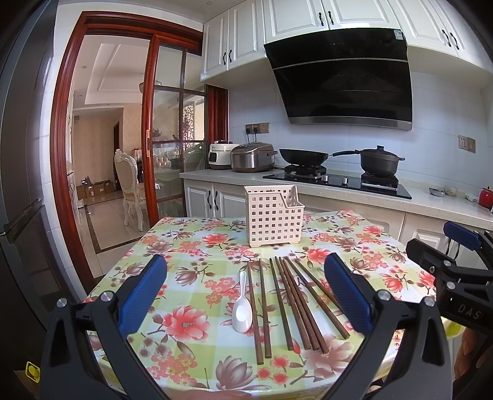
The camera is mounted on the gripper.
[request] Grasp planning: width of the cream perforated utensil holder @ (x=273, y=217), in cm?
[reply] About 14.7 cm across.
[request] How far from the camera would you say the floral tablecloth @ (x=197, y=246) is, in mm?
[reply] Roughly 493 mm.
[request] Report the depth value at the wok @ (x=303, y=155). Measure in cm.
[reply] Somewhere near 99.9 cm.
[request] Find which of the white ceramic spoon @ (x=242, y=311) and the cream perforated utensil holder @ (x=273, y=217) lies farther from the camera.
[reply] It's the cream perforated utensil holder.
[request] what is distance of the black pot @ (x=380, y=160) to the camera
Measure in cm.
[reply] It's roughly 74.5 cm from the lens.
